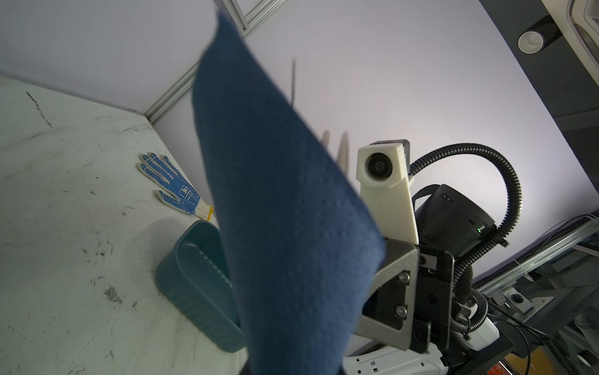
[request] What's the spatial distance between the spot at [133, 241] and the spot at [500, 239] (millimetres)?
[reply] 507 millimetres
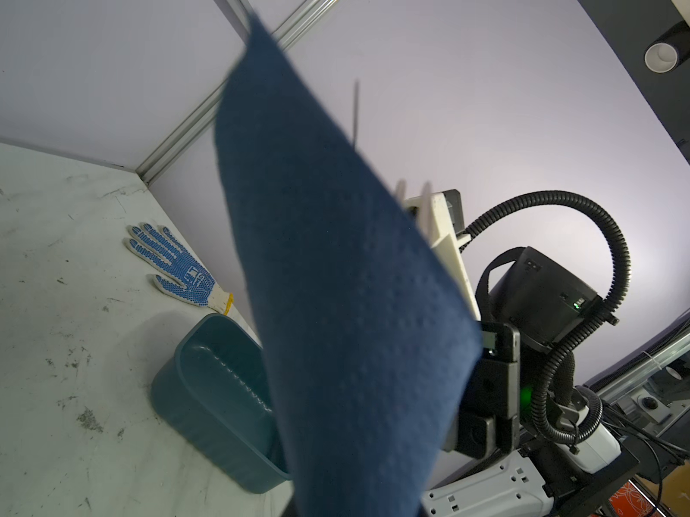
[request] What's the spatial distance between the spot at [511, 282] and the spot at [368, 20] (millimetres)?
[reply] 662 millimetres
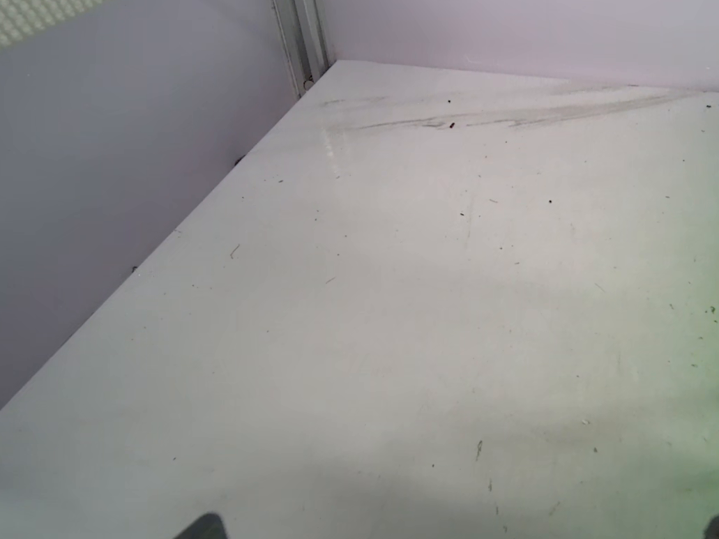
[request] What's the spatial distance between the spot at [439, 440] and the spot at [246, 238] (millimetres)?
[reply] 172 millimetres
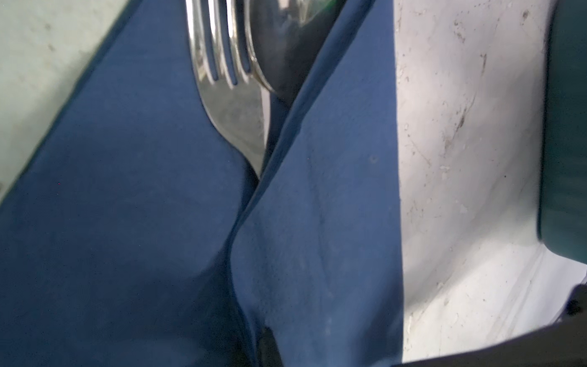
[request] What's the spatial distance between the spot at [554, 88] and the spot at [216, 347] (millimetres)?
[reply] 299 millimetres
